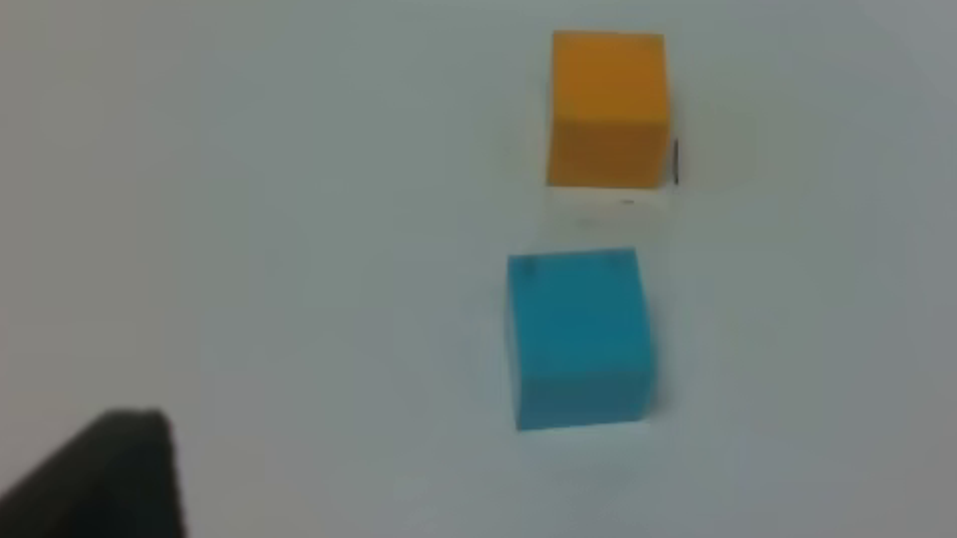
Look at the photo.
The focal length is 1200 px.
(1) Closer to the TCP: the orange block near column 606, row 109 or the light blue block near column 580, row 338?
Solution: Of the orange block near column 606, row 109 and the light blue block near column 580, row 338, the one the claw is nearest to is the light blue block.
